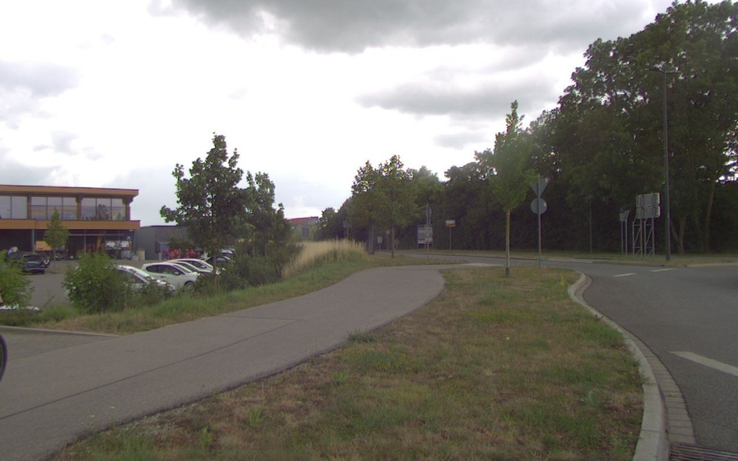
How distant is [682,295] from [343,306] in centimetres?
720

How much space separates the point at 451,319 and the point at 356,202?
32.8 metres

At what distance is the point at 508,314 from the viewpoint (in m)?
9.39

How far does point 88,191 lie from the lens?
64803 mm

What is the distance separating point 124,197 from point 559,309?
221 ft

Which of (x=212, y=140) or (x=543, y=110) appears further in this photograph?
(x=543, y=110)

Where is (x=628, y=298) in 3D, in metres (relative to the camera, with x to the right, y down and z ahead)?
(5.23, 1.33, 12.54)

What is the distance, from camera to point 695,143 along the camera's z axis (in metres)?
45.5

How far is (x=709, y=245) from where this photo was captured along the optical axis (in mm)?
42148

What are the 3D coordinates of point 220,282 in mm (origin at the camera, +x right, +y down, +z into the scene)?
(-5842, 1946, 22173)

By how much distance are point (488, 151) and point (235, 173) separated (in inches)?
330

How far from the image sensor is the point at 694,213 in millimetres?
42680

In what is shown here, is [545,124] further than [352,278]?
Yes

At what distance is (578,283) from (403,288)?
4.44m

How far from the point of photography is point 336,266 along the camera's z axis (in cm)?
2266

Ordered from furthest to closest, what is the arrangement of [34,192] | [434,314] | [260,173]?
1. [34,192]
2. [260,173]
3. [434,314]

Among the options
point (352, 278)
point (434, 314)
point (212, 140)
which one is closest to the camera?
point (434, 314)

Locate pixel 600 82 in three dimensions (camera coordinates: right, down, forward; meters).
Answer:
(16.15, -10.05, 43.02)

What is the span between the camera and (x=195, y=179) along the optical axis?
19.1 m

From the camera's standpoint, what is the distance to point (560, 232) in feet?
169

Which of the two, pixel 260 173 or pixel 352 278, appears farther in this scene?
pixel 260 173

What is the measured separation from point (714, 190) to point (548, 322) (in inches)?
1399

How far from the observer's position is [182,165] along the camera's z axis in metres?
21.1
